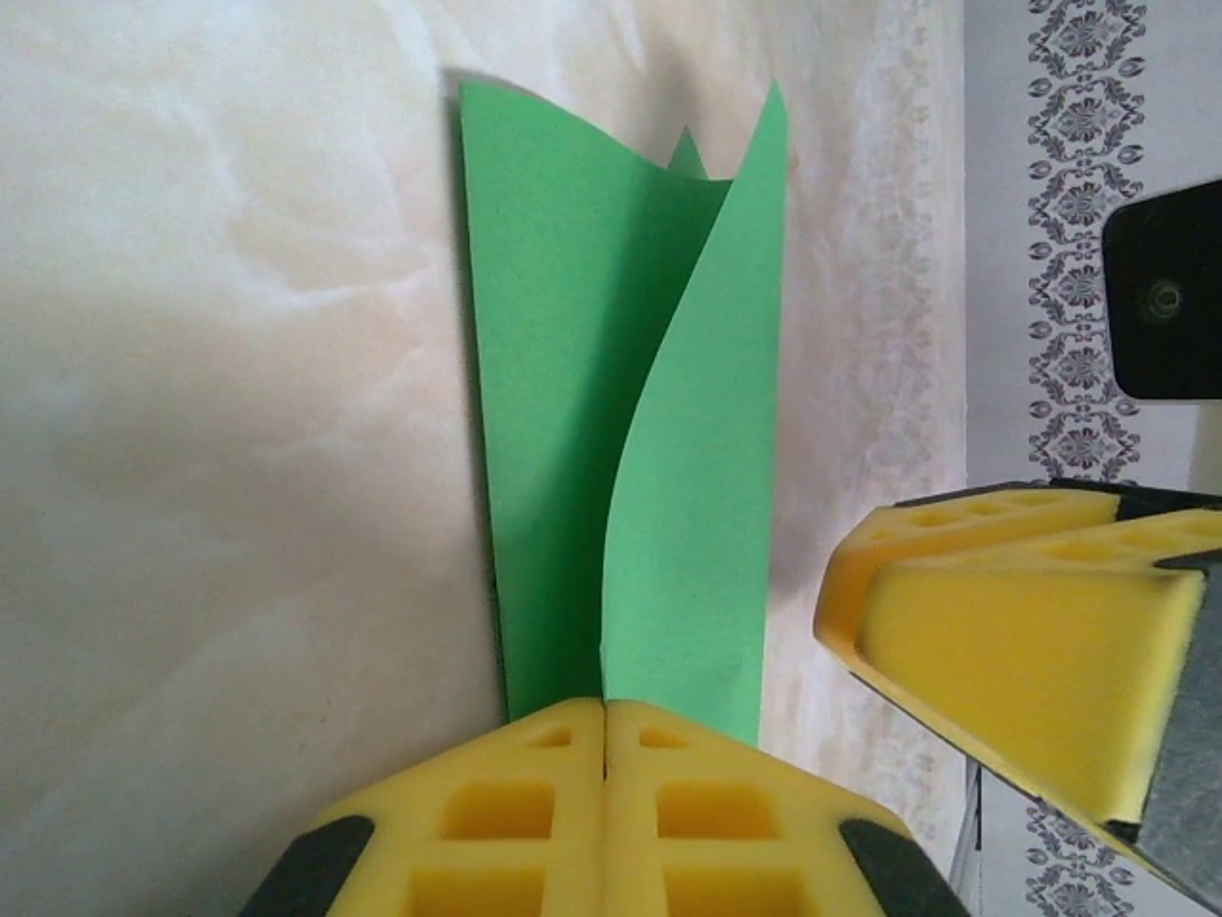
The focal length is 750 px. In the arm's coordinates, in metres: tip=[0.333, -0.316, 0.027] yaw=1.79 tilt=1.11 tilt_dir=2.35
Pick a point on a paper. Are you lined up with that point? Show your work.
Paper: pixel (625, 272)
Going straight down, the gripper lands at: (519, 722)
Error right in the image ≈ 0.012 m
Error up in the image ≈ 0.063 m
Image right, in the arm's axes = (cos(yaw), sin(yaw)) = (cos(1.79), sin(1.79)) = (-0.217, 0.976)
Image up, in the arm's axes = (-sin(yaw), cos(yaw)) = (-0.976, -0.217)
Move = error right × image right + error up × image up = 0.012 × (-0.217, 0.976) + 0.063 × (-0.976, -0.217) = (-0.064, -0.002) m
Goal = tip + move = (0.333, -0.316) + (-0.064, -0.002) = (0.269, -0.318) m
Length of the move = √((-0.064)² + (-0.002)²) = 0.064 m
Lined up (within 0.02 m)? 0.064 ≥ 0.02, so no
